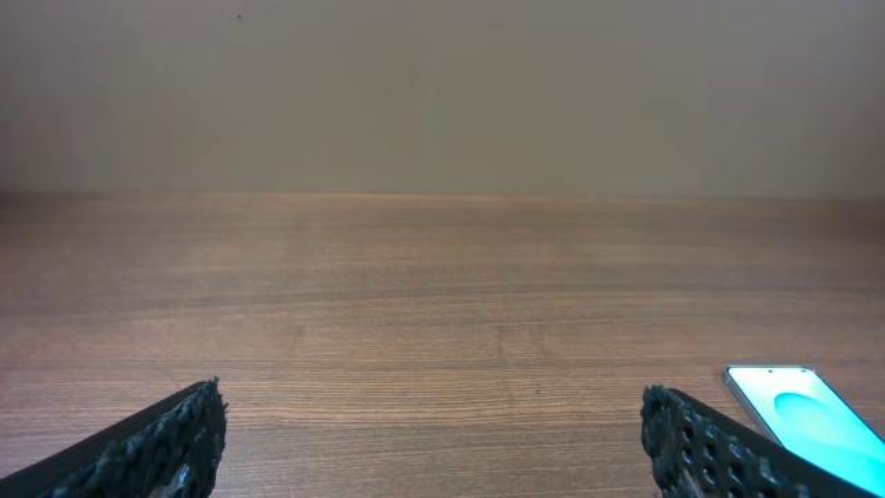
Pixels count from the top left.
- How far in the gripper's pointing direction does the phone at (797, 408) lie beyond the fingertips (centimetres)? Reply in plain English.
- Counting only the direction the gripper points, the phone at (797, 408) is ahead of the jaw tips by 16 cm.
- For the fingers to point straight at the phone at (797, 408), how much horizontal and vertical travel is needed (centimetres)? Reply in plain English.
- Relative to where the gripper currently aims, the phone at (797, 408) lies 25 cm to the right and 16 cm down.
